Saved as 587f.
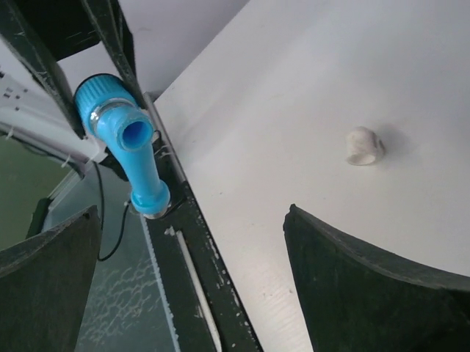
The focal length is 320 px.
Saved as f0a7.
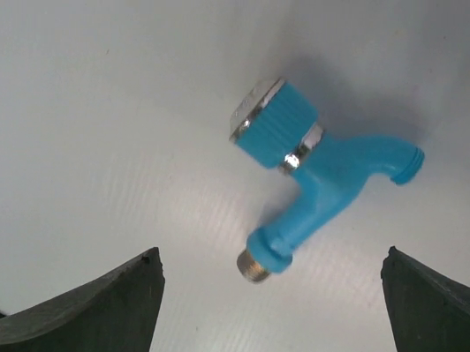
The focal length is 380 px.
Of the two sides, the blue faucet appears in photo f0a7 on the right.
